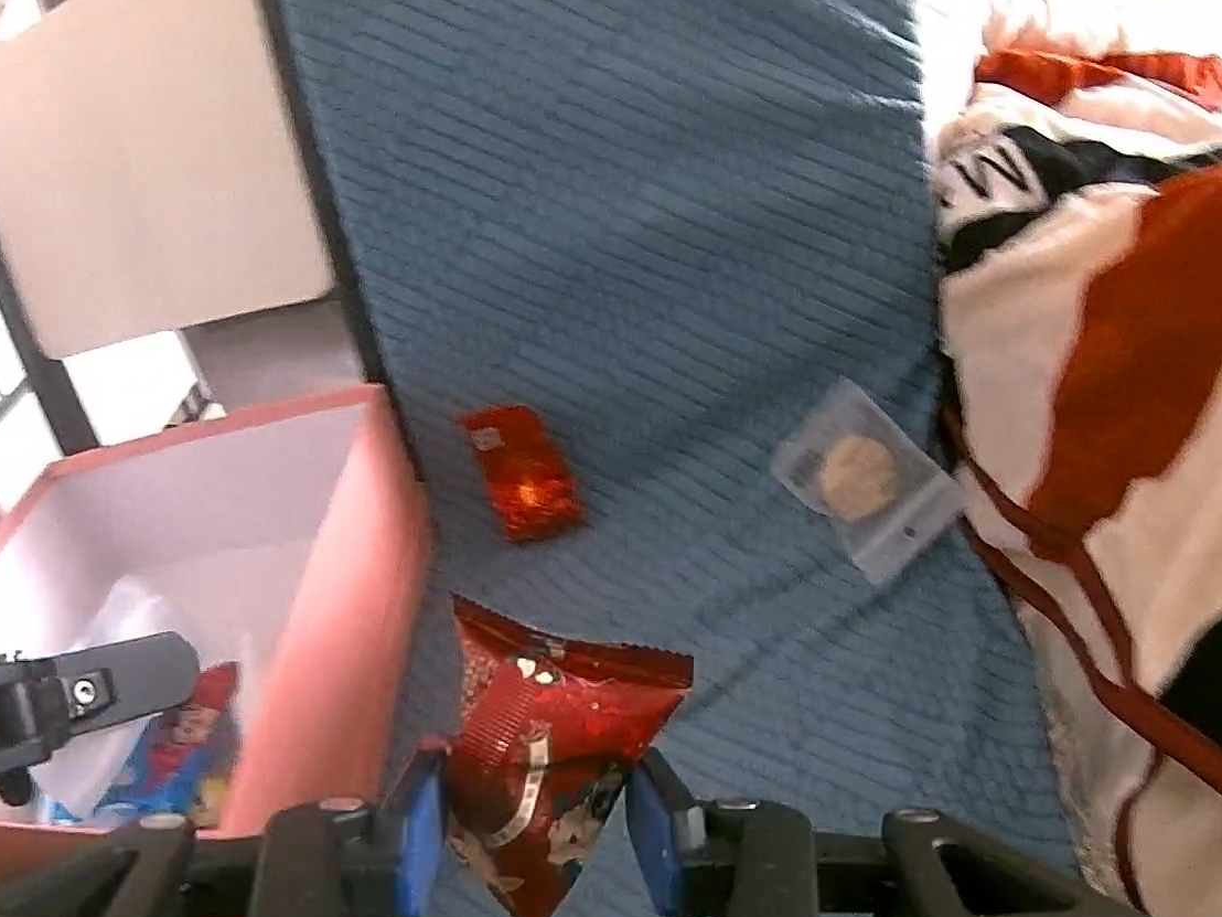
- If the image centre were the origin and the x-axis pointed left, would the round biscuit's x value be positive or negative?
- negative
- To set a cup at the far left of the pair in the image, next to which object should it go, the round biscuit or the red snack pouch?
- the red snack pouch
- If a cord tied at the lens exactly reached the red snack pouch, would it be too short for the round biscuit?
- yes
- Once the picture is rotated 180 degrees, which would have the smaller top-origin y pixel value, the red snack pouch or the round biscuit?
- the red snack pouch
